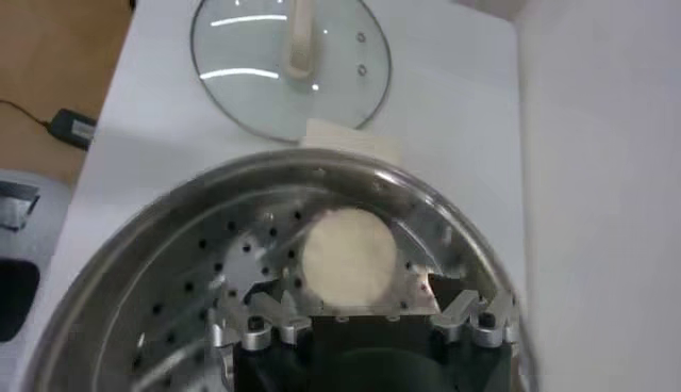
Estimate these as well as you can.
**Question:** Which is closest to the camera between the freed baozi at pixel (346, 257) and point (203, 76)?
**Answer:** I'd say the freed baozi at pixel (346, 257).

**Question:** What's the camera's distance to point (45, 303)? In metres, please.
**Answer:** I'd say 0.358 metres.

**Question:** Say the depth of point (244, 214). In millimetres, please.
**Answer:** Maybe 277 millimetres.

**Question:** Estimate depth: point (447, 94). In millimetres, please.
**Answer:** Looks like 552 millimetres.

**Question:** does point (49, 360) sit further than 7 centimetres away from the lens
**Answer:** yes

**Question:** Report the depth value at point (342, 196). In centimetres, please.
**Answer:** Depth: 29.7 centimetres.

